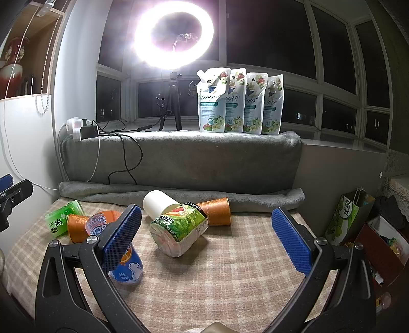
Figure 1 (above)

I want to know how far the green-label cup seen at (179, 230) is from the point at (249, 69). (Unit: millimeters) 1140 mm
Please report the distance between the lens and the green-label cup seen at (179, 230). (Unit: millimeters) 241 mm
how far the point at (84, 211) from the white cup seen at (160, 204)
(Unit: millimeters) 266 mm
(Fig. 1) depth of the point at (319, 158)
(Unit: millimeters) 405 mm
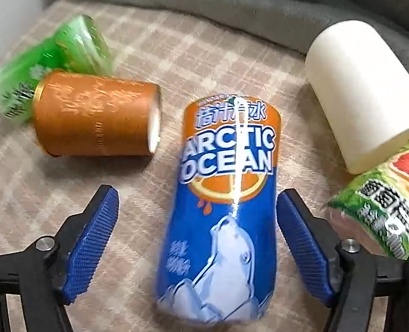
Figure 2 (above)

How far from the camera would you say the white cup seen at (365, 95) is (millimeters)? 135 mm
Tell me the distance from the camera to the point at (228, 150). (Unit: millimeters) 133 mm
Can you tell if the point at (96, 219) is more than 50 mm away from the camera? Yes
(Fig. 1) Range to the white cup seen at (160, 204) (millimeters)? 324 mm
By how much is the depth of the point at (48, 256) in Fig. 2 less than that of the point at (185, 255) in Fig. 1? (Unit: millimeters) 199 mm
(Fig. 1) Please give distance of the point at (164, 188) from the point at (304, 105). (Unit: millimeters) 1271 mm
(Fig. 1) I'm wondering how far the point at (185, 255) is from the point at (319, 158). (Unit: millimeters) 464 mm
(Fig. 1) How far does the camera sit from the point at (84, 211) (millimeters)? 349 mm
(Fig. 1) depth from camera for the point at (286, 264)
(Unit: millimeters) 225 mm
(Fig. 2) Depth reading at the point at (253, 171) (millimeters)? 131 mm
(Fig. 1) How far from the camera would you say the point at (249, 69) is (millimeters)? 980 mm
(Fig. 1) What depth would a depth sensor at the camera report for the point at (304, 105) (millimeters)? 1083 mm
